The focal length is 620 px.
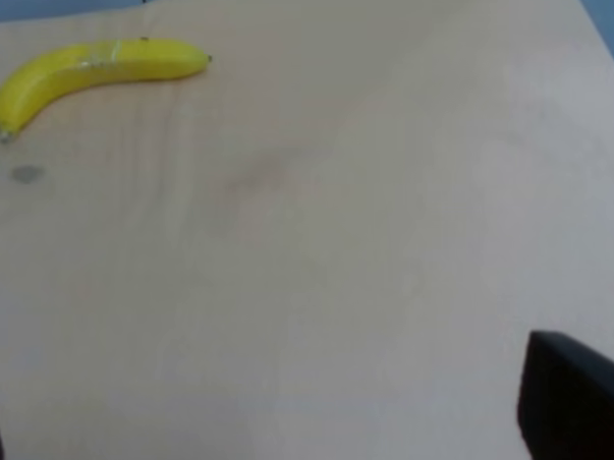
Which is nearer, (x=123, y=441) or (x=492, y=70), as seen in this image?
(x=123, y=441)

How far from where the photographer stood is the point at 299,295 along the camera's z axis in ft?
1.40

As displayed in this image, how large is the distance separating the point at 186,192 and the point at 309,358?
17.0cm

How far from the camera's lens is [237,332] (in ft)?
1.35

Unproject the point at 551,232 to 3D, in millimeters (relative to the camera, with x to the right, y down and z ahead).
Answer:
(176, 2, 452)

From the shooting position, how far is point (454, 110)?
0.53 meters

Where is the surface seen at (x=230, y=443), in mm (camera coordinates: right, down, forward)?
(-45, 127, 369)

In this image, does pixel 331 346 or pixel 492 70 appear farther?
pixel 492 70

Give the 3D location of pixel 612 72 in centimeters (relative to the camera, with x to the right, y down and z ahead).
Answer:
(26.5, -13.6, 55.0)

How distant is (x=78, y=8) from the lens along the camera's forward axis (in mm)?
644

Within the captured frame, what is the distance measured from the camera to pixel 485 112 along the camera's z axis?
52.6 centimetres

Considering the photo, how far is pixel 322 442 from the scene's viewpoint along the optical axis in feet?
1.21

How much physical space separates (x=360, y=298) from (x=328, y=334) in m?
0.04

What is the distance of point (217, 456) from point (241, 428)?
0.02 meters

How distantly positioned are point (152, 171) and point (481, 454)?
0.32 meters

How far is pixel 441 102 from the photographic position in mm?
536

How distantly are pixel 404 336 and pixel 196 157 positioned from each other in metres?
0.23

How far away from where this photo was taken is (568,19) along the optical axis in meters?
0.59

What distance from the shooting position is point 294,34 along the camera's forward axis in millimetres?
597

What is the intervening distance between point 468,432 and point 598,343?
0.11 m
